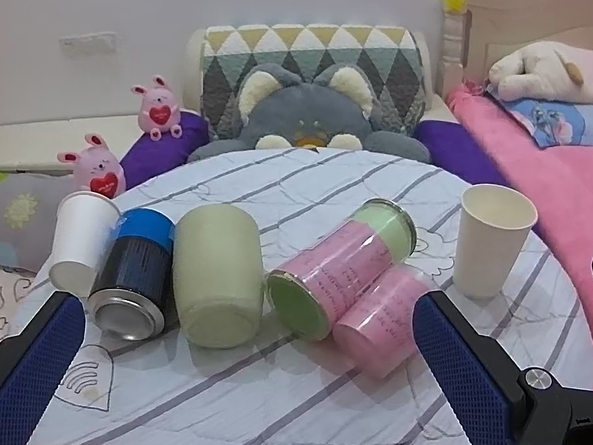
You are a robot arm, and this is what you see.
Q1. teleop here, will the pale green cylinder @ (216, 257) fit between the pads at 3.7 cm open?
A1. No.

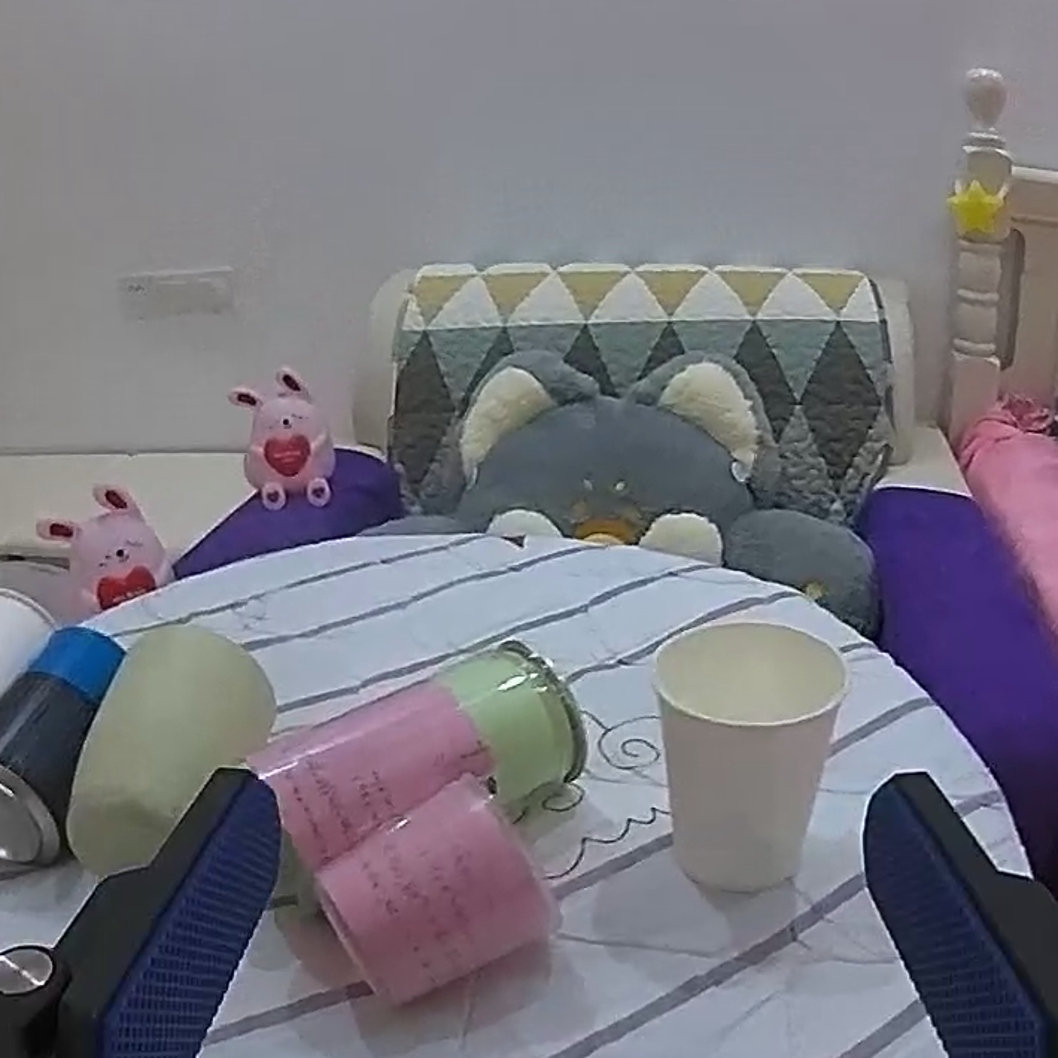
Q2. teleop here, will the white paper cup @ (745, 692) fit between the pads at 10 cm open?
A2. Yes.

